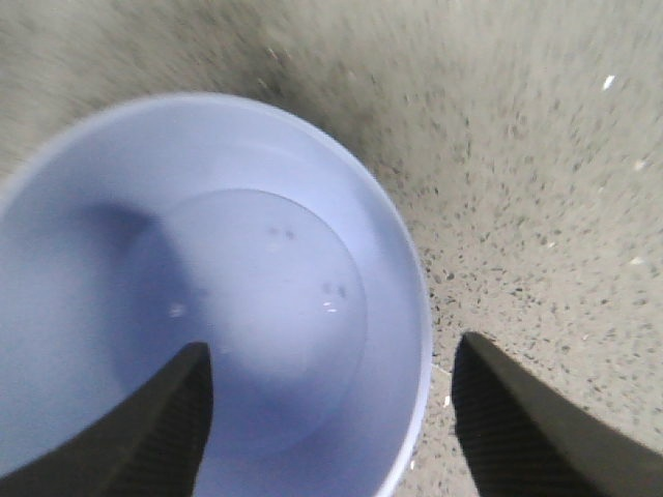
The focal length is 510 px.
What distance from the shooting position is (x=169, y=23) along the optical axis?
241 mm

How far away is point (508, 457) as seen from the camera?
87 mm

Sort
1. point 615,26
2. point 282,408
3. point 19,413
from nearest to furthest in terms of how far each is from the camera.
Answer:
point 19,413
point 282,408
point 615,26

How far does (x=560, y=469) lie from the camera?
0.222 ft

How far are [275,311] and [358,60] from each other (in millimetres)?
117

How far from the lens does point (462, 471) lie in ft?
0.682

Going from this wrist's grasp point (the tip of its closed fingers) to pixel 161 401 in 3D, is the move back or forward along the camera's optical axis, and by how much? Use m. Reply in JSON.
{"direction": "back", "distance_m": 0.031}

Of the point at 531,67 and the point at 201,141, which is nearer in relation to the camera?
the point at 201,141

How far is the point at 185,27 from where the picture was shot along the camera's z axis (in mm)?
239

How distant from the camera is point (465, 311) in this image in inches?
8.39

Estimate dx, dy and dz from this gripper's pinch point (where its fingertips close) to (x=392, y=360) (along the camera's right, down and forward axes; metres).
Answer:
(0.018, 0.008, 0.049)

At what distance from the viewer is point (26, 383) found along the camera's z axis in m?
0.176

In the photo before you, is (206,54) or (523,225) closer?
(523,225)

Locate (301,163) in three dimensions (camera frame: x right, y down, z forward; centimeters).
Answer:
(-1.2, -2.6, 17.9)

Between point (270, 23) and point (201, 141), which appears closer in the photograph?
point (201, 141)

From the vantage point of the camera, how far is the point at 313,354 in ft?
0.669

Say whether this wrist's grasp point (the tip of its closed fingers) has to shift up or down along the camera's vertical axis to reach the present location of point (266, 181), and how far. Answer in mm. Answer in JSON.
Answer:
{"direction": "up", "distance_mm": 54}

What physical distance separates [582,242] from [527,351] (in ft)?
0.165

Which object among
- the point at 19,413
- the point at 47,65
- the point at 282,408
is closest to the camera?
the point at 19,413

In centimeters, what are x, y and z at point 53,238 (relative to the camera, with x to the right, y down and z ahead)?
(-10.3, 0.0, 18.7)

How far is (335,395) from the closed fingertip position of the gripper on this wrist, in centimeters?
8.0

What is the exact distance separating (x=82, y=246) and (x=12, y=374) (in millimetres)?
51

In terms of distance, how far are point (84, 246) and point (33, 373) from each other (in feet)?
0.160

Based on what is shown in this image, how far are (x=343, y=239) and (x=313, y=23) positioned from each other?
0.346ft

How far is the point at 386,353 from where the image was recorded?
0.172 meters

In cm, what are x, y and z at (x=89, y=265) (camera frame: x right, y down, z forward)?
(-9.8, 1.1, 20.3)

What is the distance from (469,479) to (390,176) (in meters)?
0.129
